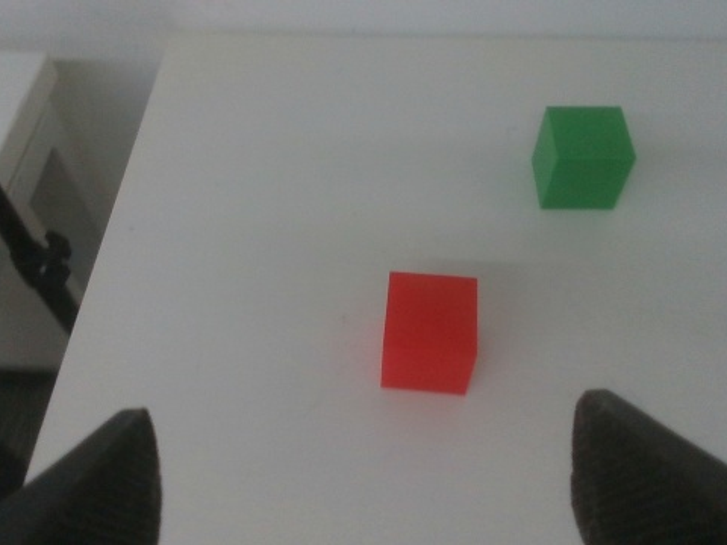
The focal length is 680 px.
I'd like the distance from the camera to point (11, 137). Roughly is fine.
51 cm or so.
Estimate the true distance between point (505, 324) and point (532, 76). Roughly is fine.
Around 23 cm.
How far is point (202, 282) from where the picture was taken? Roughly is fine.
About 44 cm.
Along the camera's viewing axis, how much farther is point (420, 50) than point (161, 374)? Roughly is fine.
by 17 cm
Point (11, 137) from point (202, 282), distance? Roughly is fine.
It comes to 20 cm.
